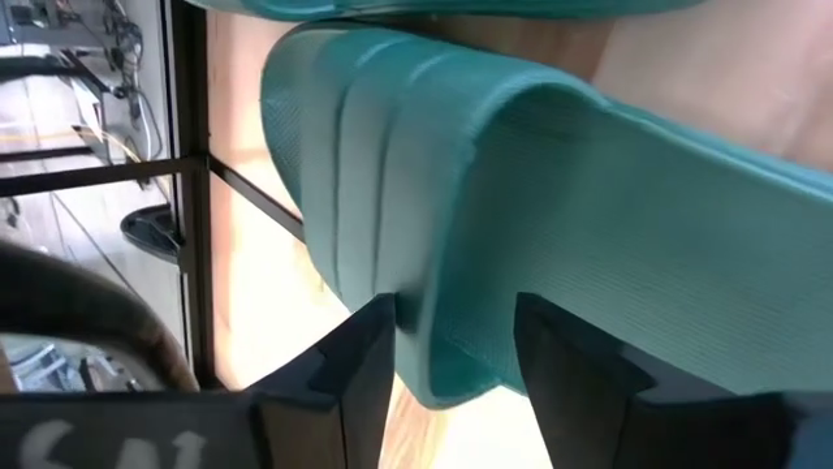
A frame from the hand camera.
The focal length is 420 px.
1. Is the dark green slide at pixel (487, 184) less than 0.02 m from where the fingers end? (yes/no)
No
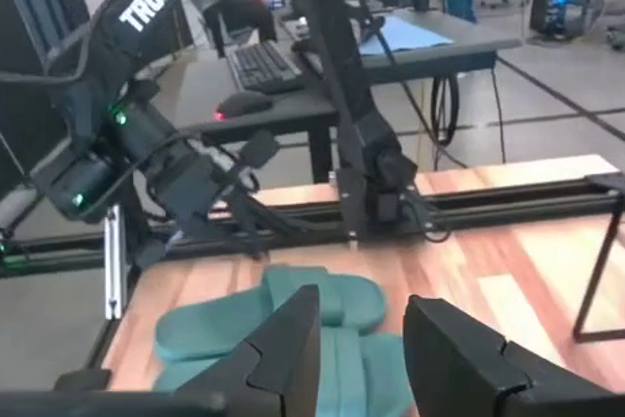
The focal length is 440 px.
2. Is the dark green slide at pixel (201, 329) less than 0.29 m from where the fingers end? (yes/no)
No
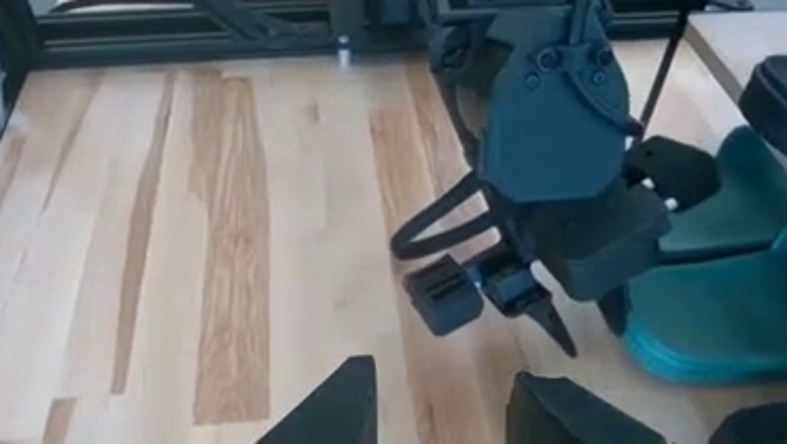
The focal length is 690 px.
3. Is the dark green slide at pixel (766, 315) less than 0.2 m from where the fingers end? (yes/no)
No
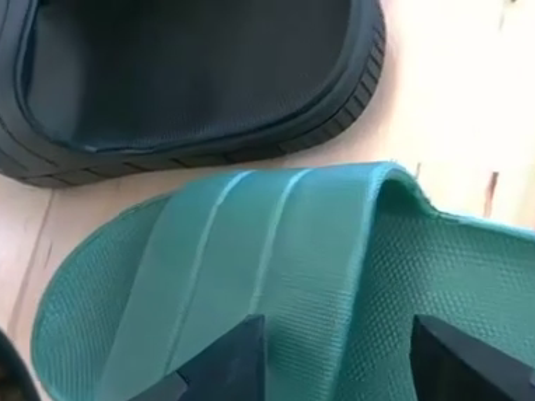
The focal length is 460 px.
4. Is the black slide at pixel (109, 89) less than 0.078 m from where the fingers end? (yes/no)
No
